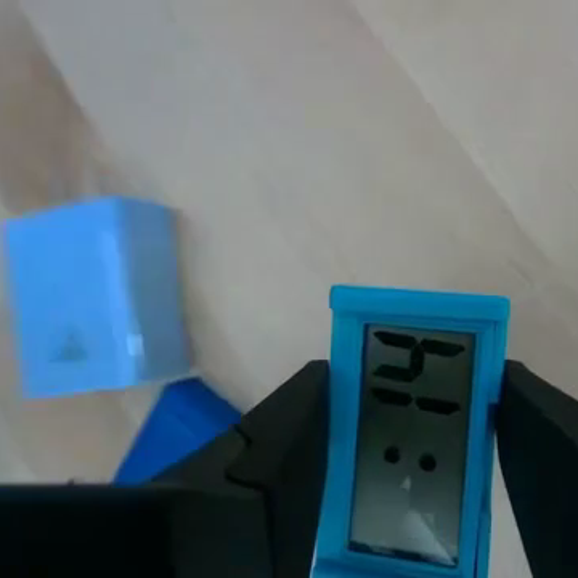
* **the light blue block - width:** 51 mm.
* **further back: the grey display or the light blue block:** The light blue block.
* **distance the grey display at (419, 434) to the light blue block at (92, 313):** 105 mm.
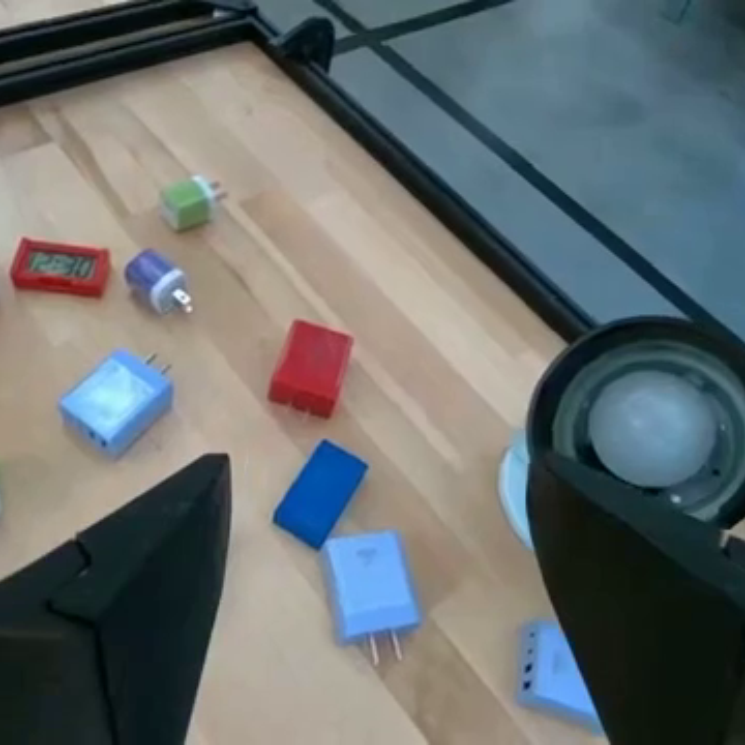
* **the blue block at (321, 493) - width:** 36 mm.
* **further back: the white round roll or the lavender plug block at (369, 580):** The lavender plug block.
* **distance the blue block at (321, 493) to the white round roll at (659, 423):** 194 mm.
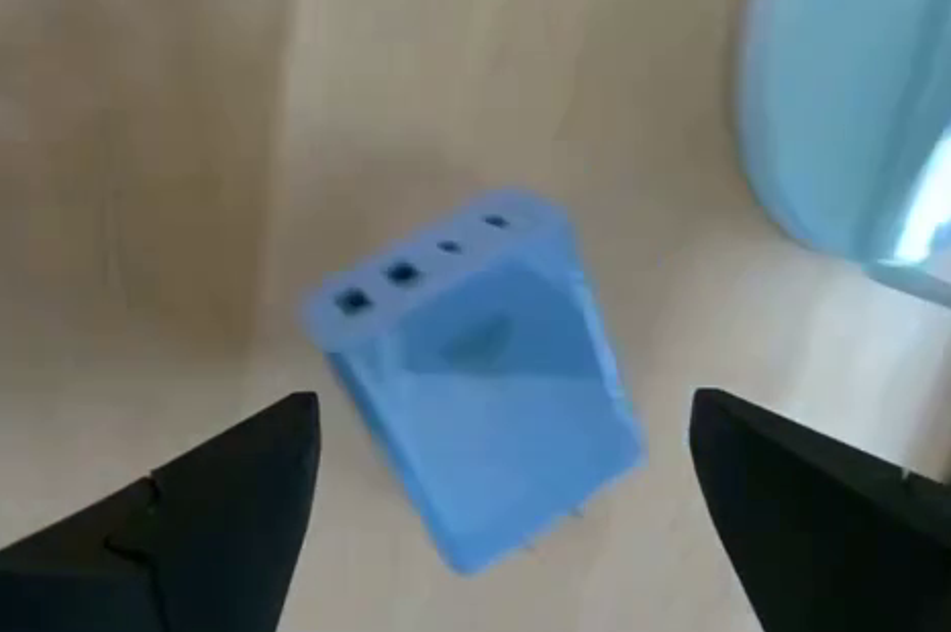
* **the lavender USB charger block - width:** 44 mm.
